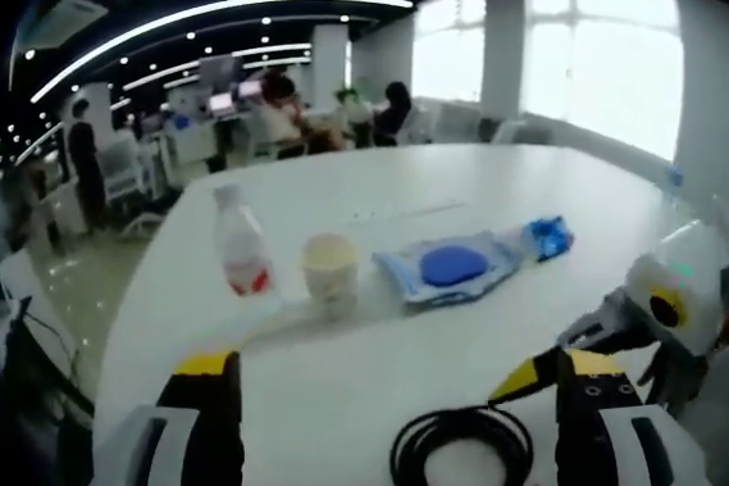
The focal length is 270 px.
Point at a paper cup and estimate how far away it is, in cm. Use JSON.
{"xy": [329, 253], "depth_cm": 30.3}
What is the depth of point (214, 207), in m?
0.575
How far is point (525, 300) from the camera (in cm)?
33.7
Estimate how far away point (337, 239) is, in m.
0.315
